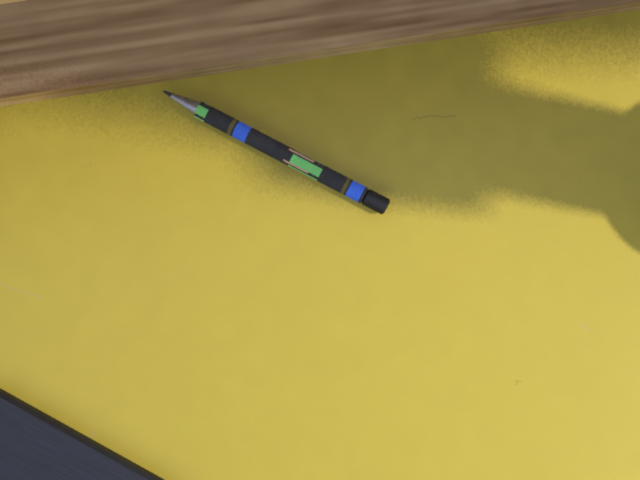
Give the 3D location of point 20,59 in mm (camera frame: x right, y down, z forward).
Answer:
(-147, -89, 536)

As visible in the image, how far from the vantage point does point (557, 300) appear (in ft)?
1.793

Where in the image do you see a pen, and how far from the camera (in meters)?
[283, 153], 0.542 meters

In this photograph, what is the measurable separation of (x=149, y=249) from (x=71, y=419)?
93 mm

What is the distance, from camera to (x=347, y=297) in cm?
54.6

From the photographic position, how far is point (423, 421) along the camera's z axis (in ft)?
1.779

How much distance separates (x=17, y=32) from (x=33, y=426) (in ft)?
0.634

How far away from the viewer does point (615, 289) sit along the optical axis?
1.795 feet

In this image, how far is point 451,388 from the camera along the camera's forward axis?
54.3 centimetres

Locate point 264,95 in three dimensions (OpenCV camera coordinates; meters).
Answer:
(-0.028, -0.073, 0.553)

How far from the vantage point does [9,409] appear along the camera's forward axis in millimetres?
530

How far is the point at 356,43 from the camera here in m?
0.537

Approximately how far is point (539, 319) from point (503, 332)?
1.9cm

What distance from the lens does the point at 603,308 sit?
1.793 feet

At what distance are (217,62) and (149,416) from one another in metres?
0.178
